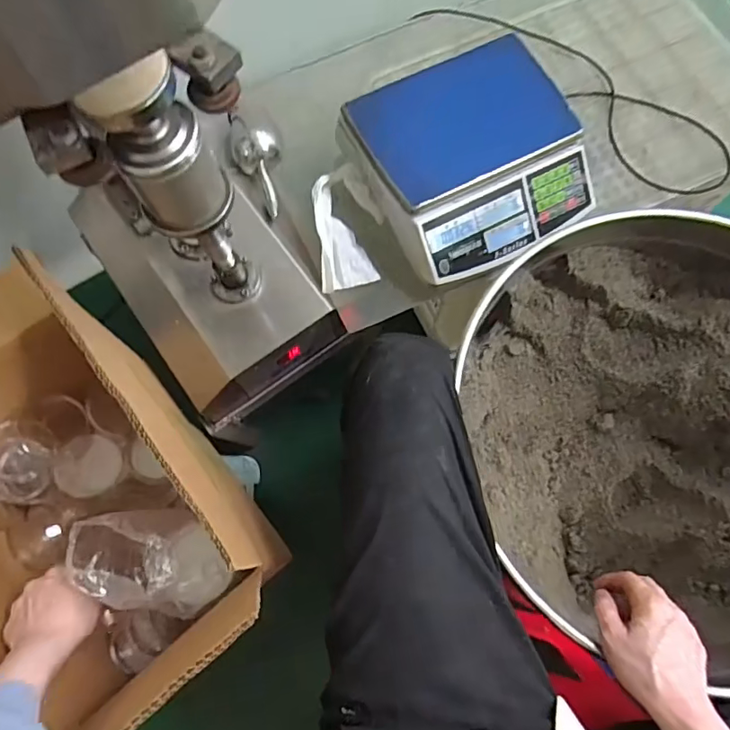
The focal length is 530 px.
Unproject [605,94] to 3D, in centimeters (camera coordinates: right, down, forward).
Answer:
(40.0, -44.9, 88.4)

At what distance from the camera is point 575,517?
0.736 m

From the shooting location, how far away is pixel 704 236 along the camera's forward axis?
0.719 meters

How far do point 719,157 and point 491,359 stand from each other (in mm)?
528

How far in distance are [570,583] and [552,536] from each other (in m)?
0.074

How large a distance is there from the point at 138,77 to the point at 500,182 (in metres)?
0.465

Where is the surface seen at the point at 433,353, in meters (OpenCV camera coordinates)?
(0.069, -0.011, 0.535)

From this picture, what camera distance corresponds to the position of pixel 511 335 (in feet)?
2.396

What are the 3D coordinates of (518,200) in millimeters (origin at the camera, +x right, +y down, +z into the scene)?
(209, -225, 725)

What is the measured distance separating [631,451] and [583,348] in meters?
0.155

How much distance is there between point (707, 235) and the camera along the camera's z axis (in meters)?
0.716

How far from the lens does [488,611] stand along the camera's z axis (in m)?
0.463

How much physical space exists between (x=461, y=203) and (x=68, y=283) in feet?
2.777

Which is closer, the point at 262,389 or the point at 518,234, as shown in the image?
the point at 518,234

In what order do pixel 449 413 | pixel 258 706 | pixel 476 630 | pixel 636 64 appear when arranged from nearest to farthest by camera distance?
pixel 476 630, pixel 449 413, pixel 258 706, pixel 636 64

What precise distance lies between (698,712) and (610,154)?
762 millimetres

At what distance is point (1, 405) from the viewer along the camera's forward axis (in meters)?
0.687

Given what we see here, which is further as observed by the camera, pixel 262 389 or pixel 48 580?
pixel 262 389

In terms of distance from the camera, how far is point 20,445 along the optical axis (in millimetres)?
731

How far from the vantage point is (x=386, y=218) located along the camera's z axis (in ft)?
2.592

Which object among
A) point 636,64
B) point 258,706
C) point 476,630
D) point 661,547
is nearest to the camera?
point 476,630

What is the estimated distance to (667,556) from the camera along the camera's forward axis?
69.6cm

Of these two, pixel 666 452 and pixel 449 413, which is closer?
pixel 449 413
